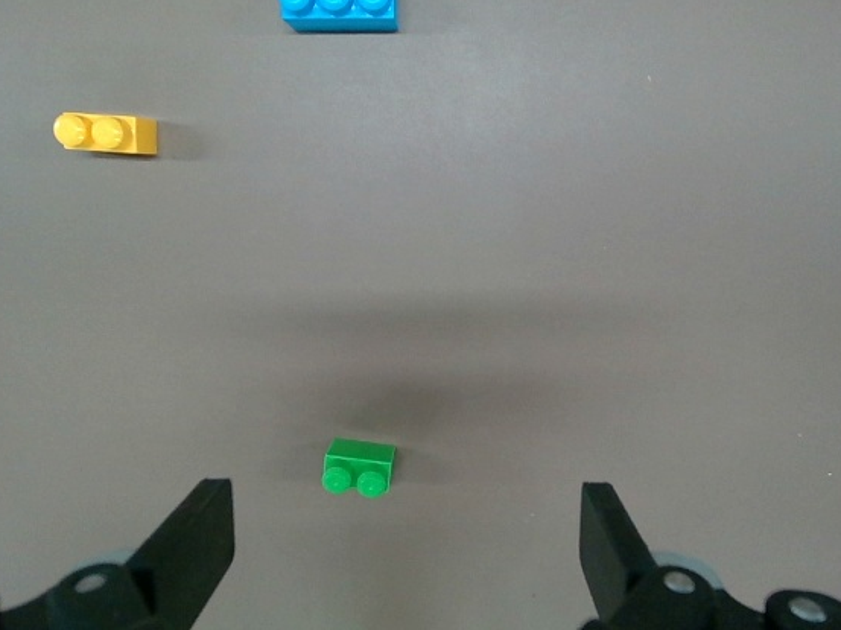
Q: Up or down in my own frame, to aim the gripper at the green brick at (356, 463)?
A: It's down.
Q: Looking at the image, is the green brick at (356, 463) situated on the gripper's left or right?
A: I'm going with left.
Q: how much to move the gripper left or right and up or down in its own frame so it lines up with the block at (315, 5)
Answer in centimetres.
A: The gripper should go 9.8 centimetres left and 25.1 centimetres up.
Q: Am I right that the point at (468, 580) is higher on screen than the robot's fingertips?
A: No.
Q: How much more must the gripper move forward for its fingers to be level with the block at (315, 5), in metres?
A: Roughly 0.340 metres.
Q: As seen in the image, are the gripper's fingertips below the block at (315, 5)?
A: Yes.
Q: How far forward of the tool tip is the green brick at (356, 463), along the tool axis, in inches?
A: About 14.4 inches, forward only.
